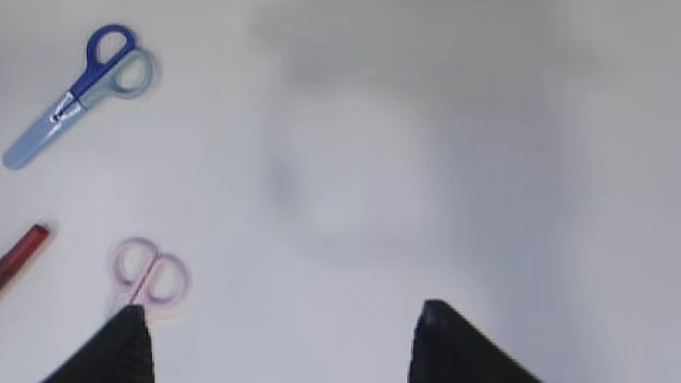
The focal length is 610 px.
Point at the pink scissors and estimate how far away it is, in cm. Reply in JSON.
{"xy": [137, 289], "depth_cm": 39.6}
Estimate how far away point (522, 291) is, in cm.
35.3
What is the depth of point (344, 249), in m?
0.373
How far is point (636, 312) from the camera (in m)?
0.341
